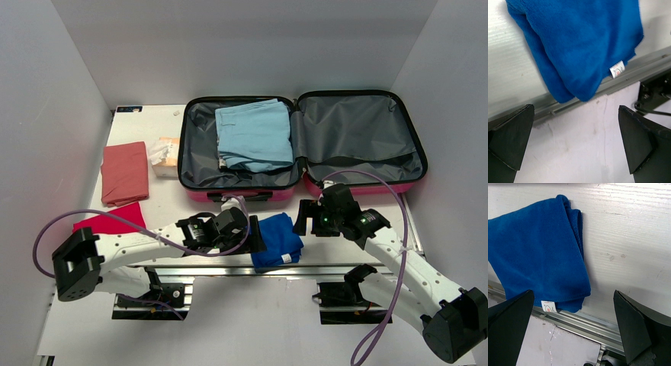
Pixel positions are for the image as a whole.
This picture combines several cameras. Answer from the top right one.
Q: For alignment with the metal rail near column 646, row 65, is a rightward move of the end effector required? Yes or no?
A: yes
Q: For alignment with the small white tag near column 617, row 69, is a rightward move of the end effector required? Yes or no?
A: yes
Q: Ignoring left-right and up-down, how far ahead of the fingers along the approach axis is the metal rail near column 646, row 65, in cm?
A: 16.5 cm
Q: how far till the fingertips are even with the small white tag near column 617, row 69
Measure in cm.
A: 8.9 cm
